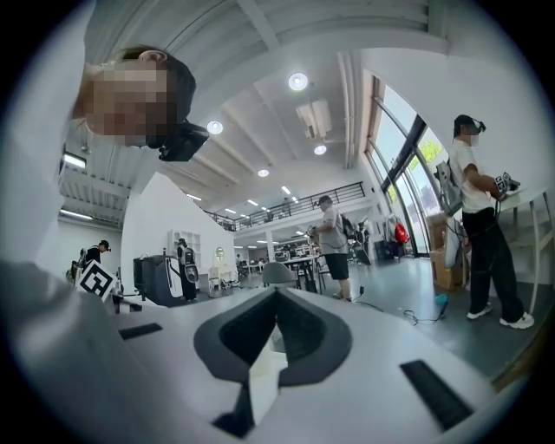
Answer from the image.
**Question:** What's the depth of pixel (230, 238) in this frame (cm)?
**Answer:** Roughly 562 cm from the viewpoint.

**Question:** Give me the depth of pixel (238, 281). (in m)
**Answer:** Close to 4.68 m.

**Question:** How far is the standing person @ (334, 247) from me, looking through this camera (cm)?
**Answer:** About 182 cm.

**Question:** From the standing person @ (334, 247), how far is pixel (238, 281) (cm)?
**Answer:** Roughly 417 cm in a straight line.

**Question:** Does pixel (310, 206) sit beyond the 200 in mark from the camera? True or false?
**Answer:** True.

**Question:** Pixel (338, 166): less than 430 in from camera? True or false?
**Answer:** True.

